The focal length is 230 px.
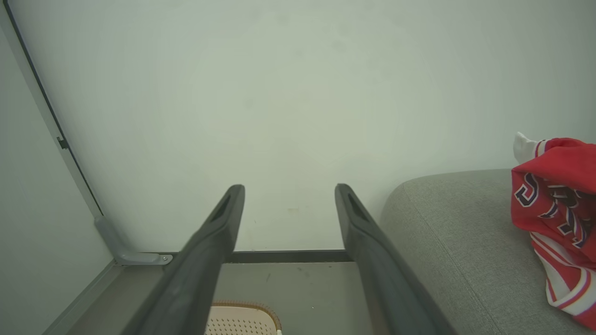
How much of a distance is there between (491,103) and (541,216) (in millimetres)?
371

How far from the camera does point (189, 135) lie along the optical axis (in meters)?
0.63

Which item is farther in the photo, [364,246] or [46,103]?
[46,103]

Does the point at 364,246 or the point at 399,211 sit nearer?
the point at 364,246

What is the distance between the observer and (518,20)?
435 millimetres

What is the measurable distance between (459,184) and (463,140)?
0.525 ft

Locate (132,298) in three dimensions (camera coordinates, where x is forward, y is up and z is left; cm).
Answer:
(73.5, -37.3, 54.4)

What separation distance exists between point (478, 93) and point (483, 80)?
0.088ft

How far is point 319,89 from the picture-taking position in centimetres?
54.5

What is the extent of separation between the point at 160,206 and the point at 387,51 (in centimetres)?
78.4

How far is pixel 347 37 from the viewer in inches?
19.32

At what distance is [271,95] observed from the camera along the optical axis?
22.16 inches

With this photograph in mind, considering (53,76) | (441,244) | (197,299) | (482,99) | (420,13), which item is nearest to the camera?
(197,299)

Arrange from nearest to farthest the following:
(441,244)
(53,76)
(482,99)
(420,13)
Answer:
(441,244) < (420,13) < (482,99) < (53,76)

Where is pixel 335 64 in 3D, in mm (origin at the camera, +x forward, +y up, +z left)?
(518, 275, -82)

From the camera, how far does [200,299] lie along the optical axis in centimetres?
6.9

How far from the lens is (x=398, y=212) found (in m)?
0.50

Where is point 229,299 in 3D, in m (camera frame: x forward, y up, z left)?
(0.701, -0.350, 0.212)

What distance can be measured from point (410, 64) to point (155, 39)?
59.3cm

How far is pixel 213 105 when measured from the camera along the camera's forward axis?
58.8 centimetres

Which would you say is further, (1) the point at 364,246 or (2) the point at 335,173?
(2) the point at 335,173

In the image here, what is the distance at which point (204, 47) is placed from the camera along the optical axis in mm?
529

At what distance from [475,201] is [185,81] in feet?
2.25
